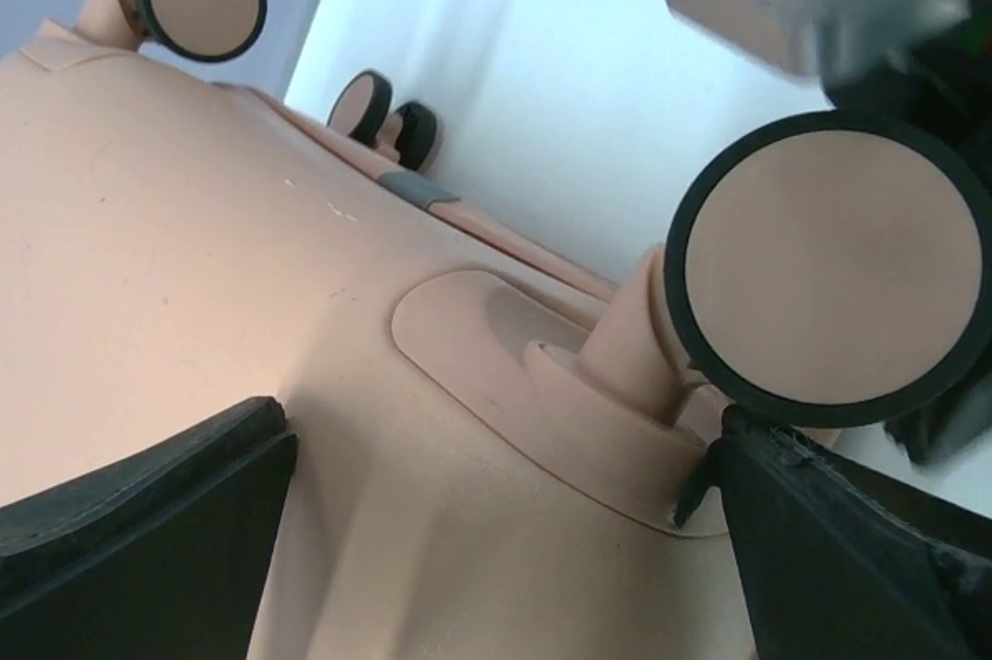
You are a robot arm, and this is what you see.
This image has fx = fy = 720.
The wheel at (836, 259) lies roughly 7.1 cm from the fingertips.
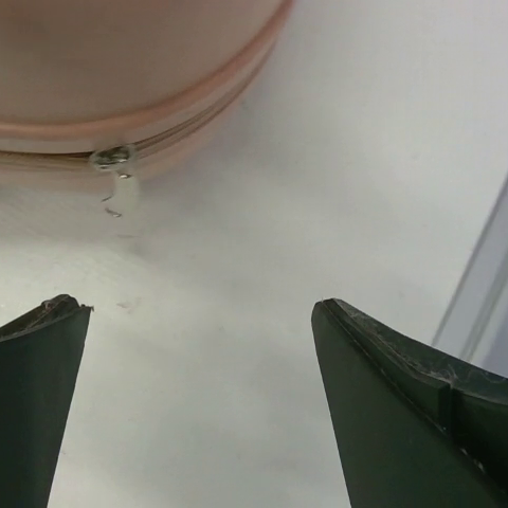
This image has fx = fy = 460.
The metal slider at (112, 161) lies roughly 6.5 cm from the fingertips.
